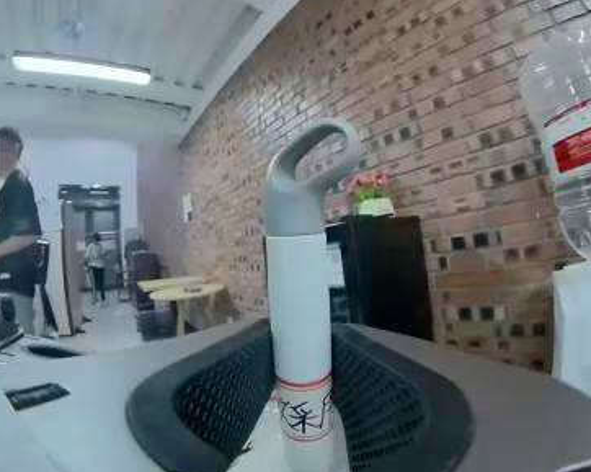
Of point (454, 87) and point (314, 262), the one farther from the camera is point (454, 87).
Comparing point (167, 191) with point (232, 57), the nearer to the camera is point (232, 57).
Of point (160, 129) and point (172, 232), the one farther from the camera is point (172, 232).
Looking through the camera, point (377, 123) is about 0.92 m away.
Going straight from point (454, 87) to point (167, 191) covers 4.02 m.
